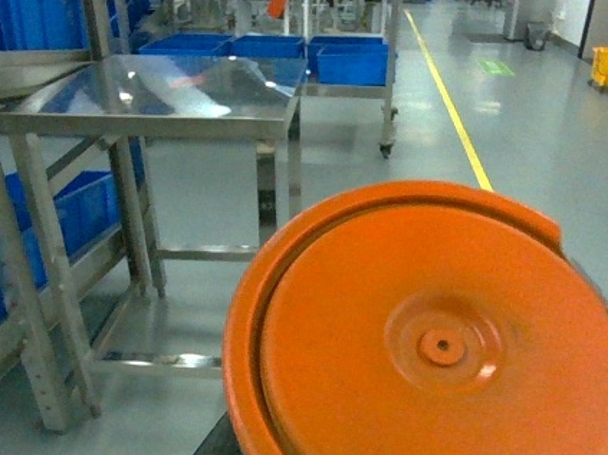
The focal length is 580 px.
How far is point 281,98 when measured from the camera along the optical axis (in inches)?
47.06

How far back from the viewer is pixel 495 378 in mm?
64

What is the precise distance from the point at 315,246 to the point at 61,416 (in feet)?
4.858

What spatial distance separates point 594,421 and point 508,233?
0.023 m

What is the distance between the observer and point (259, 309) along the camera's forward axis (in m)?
0.066

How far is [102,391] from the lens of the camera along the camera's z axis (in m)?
1.540

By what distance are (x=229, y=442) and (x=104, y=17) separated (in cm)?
168.9

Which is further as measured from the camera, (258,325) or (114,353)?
(114,353)

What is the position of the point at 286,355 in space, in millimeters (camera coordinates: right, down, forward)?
(-2, 14, 64)

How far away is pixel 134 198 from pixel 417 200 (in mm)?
1778

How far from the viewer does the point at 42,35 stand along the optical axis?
1436 millimetres

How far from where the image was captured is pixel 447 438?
0.062 meters

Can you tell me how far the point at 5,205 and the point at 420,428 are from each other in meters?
1.212

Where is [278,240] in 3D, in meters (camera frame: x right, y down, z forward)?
(-0.003, 0.002, 0.074)

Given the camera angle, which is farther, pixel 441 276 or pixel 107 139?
pixel 107 139

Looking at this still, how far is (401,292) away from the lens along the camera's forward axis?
6.6 cm

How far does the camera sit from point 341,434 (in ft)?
0.201

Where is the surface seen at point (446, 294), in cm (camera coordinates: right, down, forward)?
(1.6, 0.8, 6.6)

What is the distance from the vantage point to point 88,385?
1392 mm

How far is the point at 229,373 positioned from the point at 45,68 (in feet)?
4.645

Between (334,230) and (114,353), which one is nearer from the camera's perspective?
(334,230)
